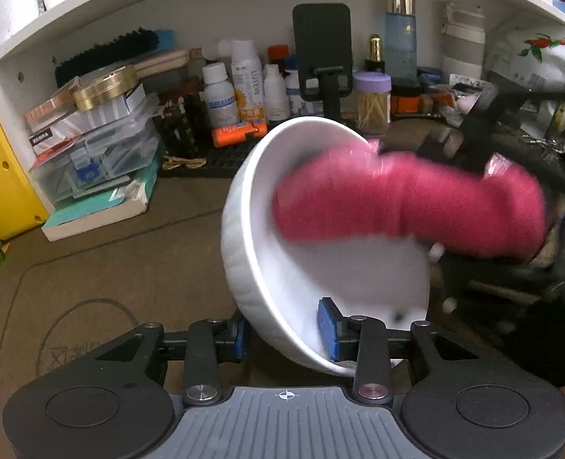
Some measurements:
How far back from the lens is the point at (x=102, y=372)?
A: 6 centimeters B: 3 centimeters C: 1 centimeter D: 13 centimeters
A
Say how far the point at (x=217, y=204) is from the point at (x=102, y=372).
A: 44 centimeters B: 87 centimeters C: 22 centimeters
C
Which has the larger depth value, the point at (x=464, y=280) or the point at (x=338, y=346)?
A: the point at (x=464, y=280) B: the point at (x=338, y=346)
A
Depth reading at the point at (x=447, y=92)?
A: 23 centimeters B: 16 centimeters C: 34 centimeters
C
